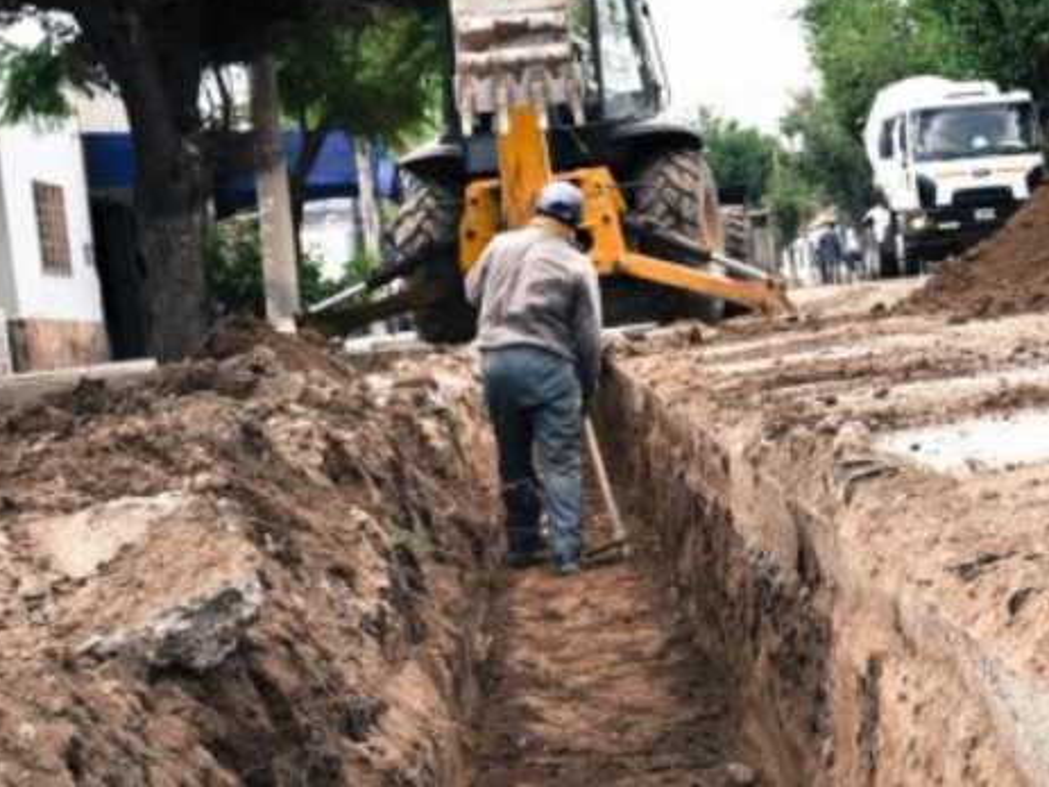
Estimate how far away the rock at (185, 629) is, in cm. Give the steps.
Edges: (83, 654), (260, 579)
Physical span ~ 38.4 cm
Span in the image = sqrt((260 - 83)**2 + (654 - 579)**2) = 192 px
Focal length ~ 2170 px
Distance = focal length * physical span / span in the image = 2170 * 38.4 / 192 = 434.0 cm
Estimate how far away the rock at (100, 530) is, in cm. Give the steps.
Edges: (31, 543), (193, 496)
Physical span ~ 38.8 cm
Span in the image = sqrt((193 - 31)**2 + (543 - 496)**2) = 169 px
Distance = focal length * physical span / span in the image = 2170 * 38.8 / 169 = 498.2 cm
